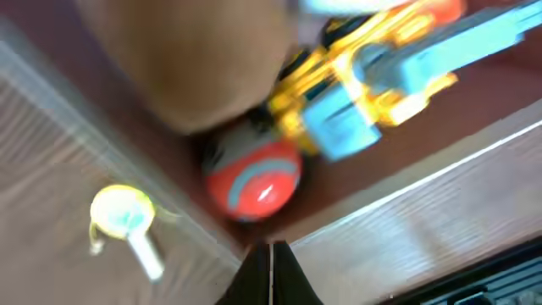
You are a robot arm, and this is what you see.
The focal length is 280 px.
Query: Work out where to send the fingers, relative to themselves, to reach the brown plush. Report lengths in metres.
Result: About 0.028 m to the left, 0.061 m up and 0.043 m forward.
